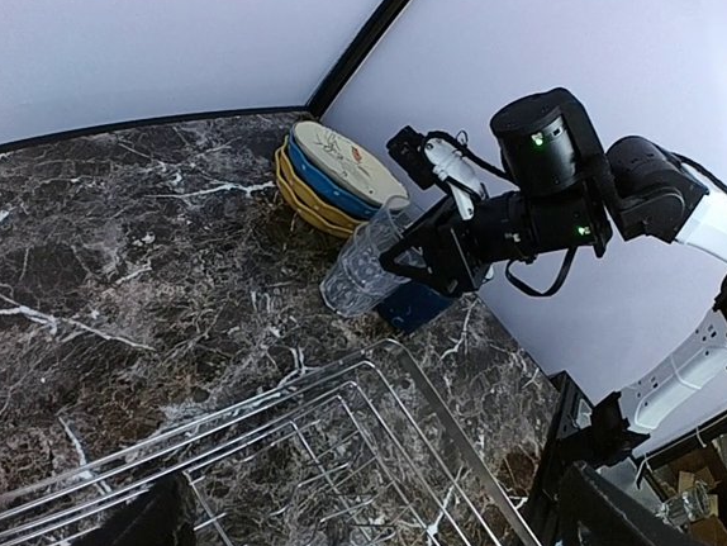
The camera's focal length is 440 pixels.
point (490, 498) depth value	46.5 cm
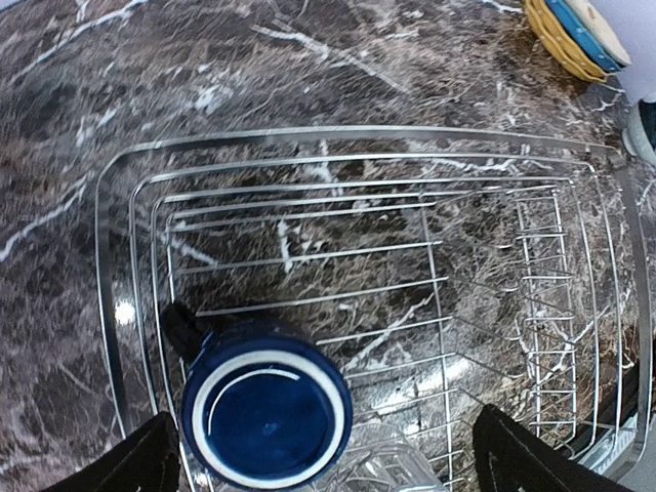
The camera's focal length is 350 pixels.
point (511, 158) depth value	33.3 cm
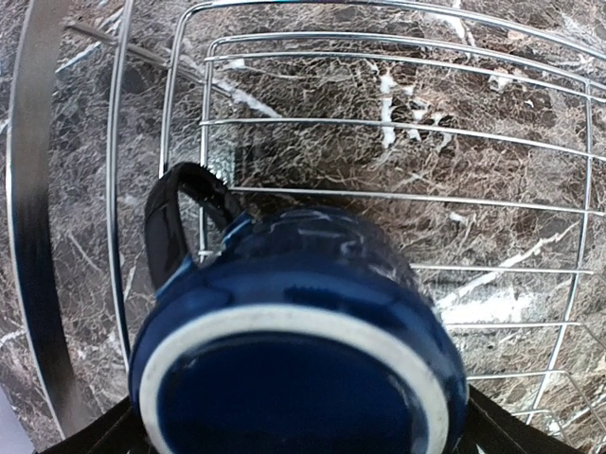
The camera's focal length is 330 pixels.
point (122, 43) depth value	8.2 cm
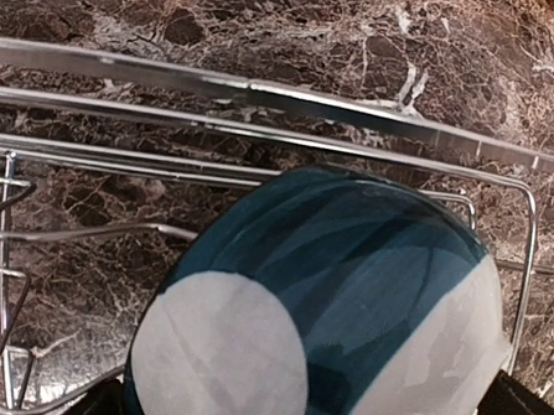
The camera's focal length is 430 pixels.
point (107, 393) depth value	9.0 cm
